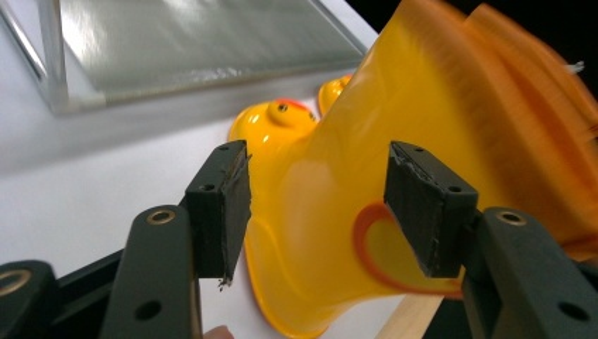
the point at column 148, row 298 z distance from camera: 0.05 m
the point at column 233, row 150 rearward offset from the point at column 532, row 240: 0.04 m
measured depth of the point at column 370, row 324: 0.25 m
camera range to the point at column 99, row 185: 0.21 m
depth at the point at column 303, row 262: 0.19 m
Euclidean the point at column 99, row 185–the point at column 148, row 298: 0.19 m
distance from camera to the point at column 95, row 168: 0.21 m
